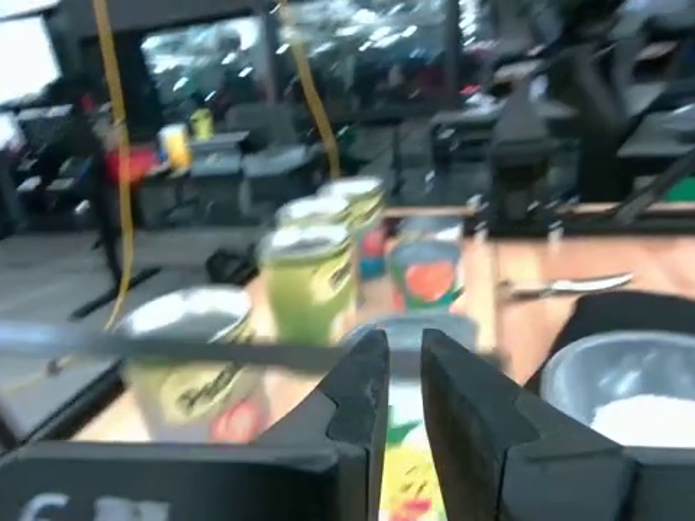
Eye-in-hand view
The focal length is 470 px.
Prompt: How far does the arm still need to advance before the fingertips are even with the green can located at <306, 252>? Answer in a sentence.
Response: The fingertips would draw level with the green can located at <306, 252> after a forward move of 20.6cm.

Prompt: The green can located at <306, 252>: left or right of the hand? Answer in a sentence.
Response: Compared with the jaws, the green can located at <306, 252> is off to the left.

